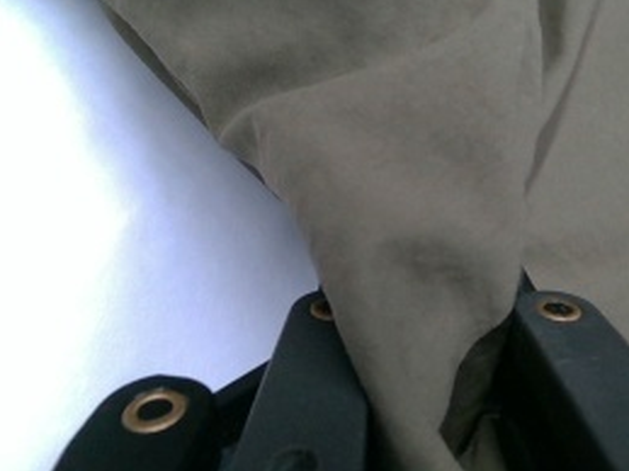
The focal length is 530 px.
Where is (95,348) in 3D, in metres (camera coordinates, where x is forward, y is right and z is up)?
(0.116, -0.045, -0.023)

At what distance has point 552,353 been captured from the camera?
2.54 inches

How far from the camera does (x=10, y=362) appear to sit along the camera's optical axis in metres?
0.111

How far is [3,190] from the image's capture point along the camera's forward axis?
0.409ft

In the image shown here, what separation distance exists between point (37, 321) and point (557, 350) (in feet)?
0.331

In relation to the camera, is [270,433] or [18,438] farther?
[18,438]

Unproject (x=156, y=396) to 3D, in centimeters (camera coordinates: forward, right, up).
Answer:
(6.6, -1.9, -1.9)

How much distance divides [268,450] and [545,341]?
0.125 ft

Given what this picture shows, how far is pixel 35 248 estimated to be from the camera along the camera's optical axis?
4.77 inches

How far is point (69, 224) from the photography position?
125mm

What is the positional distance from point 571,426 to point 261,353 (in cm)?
7.6

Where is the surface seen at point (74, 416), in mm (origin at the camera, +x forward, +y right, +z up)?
(109, -46, -35)

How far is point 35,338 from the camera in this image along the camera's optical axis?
4.48 inches

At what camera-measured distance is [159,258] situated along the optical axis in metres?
0.127

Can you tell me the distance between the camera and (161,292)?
12.4 cm

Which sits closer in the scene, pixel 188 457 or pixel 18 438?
pixel 188 457

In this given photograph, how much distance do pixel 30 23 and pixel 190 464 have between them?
131 millimetres

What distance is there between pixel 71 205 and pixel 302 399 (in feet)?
0.291

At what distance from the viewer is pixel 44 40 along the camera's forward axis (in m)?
0.142

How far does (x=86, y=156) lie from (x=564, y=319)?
113 millimetres
